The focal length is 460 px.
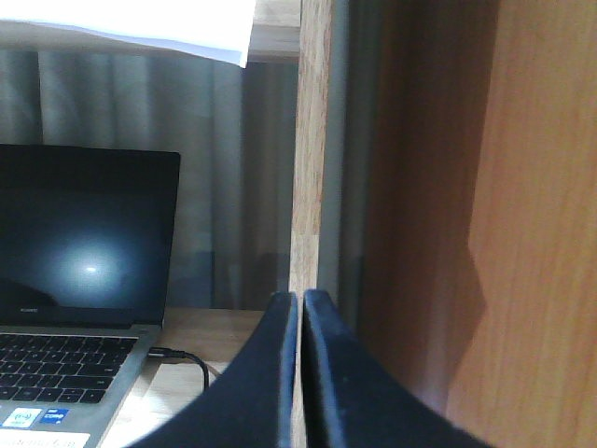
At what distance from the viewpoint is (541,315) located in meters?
0.29

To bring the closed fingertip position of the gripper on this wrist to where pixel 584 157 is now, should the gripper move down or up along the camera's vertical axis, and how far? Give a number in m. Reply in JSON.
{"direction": "up", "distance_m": 0.059}

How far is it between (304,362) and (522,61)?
0.30m

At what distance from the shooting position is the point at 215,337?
0.55m

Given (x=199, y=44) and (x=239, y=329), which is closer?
(x=199, y=44)

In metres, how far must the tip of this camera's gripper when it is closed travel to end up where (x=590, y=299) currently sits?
0.21

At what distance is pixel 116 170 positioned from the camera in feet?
1.90

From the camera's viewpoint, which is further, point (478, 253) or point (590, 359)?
point (478, 253)

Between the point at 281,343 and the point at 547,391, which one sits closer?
the point at 281,343

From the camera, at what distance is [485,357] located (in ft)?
1.17

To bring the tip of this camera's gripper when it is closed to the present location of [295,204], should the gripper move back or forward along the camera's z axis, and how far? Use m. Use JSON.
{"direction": "forward", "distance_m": 0.167}

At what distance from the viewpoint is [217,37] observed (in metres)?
0.22

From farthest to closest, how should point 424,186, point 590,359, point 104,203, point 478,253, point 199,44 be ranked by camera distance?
1. point 104,203
2. point 424,186
3. point 478,253
4. point 590,359
5. point 199,44

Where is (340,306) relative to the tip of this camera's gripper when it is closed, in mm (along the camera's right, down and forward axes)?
(67, 127, 611)

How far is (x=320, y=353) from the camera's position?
0.09 m

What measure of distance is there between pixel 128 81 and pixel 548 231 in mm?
547

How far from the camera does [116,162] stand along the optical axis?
58.2 cm

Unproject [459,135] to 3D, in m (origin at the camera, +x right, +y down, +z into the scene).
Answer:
(0.141, -0.063, 0.404)

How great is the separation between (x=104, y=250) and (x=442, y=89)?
420 millimetres

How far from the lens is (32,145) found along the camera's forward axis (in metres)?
0.58

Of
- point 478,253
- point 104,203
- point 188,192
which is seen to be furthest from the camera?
point 188,192

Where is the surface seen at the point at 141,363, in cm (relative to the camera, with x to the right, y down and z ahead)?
(-15.8, 15.7, 46.6)

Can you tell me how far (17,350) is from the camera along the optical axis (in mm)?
477

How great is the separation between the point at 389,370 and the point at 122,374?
0.942 feet

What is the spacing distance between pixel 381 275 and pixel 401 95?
259mm

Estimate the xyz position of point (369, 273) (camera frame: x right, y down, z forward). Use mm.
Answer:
(112, 104, 719)

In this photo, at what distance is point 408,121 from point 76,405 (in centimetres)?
45.3
